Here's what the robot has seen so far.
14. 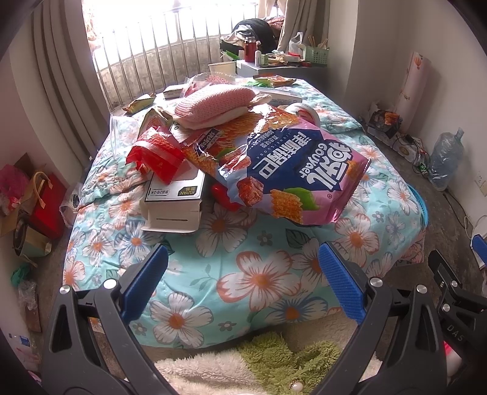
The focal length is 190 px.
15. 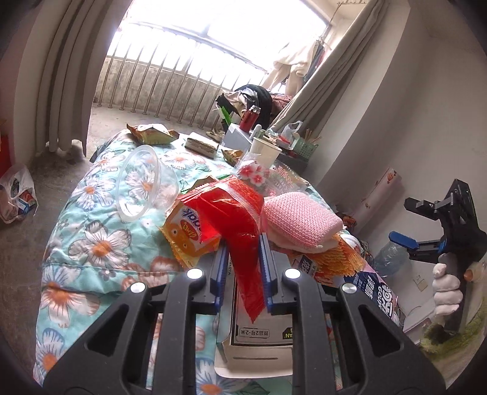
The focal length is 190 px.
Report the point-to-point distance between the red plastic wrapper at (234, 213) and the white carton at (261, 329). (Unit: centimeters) 11.3 centimetres.
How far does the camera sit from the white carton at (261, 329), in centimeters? 13.5 centimetres.
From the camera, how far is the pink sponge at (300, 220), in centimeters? 18.8 centimetres.
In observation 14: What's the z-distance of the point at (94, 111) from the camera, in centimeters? 87.2 centimetres.
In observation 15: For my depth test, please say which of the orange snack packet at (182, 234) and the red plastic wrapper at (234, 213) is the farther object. The orange snack packet.
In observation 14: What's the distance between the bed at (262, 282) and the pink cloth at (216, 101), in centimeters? 21.2 centimetres.
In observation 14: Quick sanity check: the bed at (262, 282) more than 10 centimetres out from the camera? Yes.
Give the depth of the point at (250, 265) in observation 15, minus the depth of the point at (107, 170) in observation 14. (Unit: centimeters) -16.7 centimetres.
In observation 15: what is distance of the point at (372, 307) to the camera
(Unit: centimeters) 4.7 centimetres.
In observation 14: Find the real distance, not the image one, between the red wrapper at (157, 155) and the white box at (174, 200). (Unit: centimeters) 6.7 centimetres.
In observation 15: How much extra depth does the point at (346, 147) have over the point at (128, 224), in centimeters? 108.6 centimetres.
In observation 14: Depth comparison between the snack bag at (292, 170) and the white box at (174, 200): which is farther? The white box.
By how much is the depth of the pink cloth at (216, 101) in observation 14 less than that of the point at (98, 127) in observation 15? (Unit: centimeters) 96.4 centimetres.
